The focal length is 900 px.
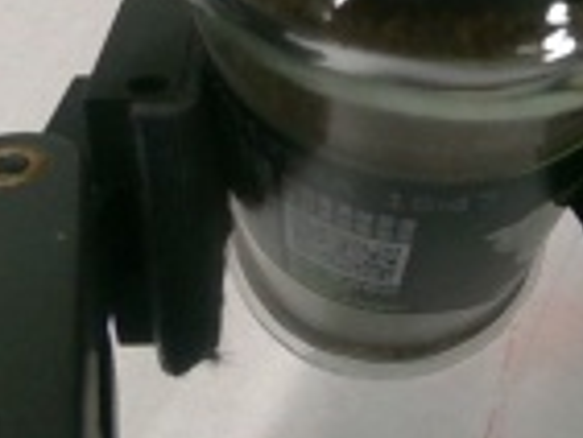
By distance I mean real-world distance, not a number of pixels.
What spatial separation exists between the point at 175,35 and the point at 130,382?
10.5 cm

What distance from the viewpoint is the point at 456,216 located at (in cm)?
8.9

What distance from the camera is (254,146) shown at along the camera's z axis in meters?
0.09

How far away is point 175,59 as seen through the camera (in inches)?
3.58

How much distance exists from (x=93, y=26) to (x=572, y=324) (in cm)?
12.6

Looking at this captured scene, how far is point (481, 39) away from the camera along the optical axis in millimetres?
63

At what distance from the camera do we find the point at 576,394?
0.612 ft

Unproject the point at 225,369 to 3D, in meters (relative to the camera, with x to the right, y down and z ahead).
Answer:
(-0.013, 0.030, 0.186)

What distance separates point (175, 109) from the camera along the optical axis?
0.08 meters

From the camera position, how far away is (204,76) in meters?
0.09

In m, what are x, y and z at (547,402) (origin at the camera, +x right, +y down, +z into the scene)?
(0.053, 0.037, 0.186)

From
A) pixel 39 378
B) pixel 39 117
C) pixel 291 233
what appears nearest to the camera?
pixel 39 378

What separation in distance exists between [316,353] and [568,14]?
0.09 meters

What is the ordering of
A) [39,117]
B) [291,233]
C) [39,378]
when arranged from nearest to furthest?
1. [39,378]
2. [291,233]
3. [39,117]

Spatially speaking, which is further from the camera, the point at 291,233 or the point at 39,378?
the point at 291,233

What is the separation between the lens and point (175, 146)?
0.279ft

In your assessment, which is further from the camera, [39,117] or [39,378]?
[39,117]

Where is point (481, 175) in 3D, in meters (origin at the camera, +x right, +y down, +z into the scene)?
(0.018, -0.004, 0.082)

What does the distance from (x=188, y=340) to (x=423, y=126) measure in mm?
37

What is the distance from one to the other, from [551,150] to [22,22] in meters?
0.16

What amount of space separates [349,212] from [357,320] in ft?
0.10

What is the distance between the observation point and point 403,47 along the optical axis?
0.208 feet
